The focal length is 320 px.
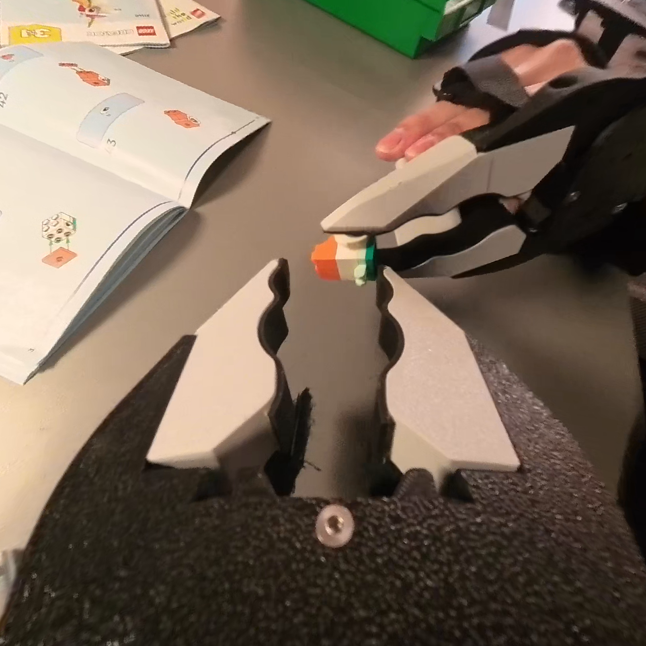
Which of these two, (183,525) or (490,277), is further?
(490,277)

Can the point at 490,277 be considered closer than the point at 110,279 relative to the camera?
No

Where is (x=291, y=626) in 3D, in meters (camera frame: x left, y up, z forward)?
(0.004, -0.038, 0.043)

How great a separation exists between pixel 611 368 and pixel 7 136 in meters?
0.420

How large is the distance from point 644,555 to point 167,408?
0.762 ft

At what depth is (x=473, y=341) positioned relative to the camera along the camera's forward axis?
0.091 metres

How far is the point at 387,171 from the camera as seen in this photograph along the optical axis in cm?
26.3

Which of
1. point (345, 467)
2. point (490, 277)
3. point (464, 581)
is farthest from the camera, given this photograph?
point (490, 277)

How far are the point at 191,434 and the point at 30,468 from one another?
126 mm

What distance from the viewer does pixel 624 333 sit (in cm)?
22.8

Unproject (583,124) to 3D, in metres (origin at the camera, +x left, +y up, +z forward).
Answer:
(-0.100, 0.077, 0.116)

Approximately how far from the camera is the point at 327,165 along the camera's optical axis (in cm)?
25.4

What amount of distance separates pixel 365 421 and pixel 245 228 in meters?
0.143

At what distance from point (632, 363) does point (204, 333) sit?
0.275m

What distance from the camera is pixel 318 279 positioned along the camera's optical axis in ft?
0.677

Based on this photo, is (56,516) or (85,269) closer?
(56,516)

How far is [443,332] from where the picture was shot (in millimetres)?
95

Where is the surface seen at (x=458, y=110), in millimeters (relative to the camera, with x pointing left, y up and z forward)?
(-60, 95, 135)

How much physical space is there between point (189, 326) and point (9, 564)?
109 mm

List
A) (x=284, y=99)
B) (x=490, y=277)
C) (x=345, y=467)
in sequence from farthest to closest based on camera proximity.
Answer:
(x=284, y=99)
(x=490, y=277)
(x=345, y=467)

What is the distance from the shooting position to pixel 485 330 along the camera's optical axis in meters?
0.210

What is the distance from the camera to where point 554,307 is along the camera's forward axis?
0.747 feet

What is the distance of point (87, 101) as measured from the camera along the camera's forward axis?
0.215 m
